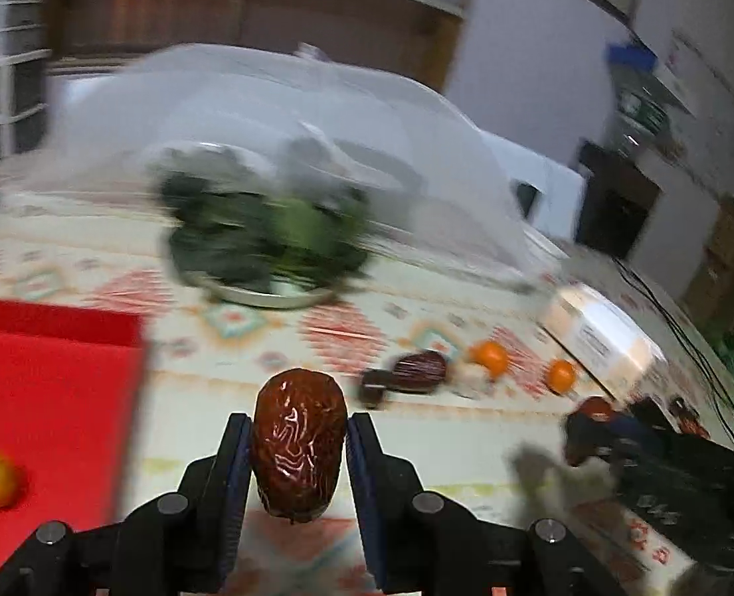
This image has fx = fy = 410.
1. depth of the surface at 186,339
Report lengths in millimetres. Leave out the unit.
285
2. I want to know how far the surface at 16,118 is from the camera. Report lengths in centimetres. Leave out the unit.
88
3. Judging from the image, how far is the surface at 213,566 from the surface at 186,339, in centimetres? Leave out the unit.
25
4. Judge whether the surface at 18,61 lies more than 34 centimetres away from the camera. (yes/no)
Yes
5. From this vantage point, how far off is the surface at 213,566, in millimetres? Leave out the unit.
60
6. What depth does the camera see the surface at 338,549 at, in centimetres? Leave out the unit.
19
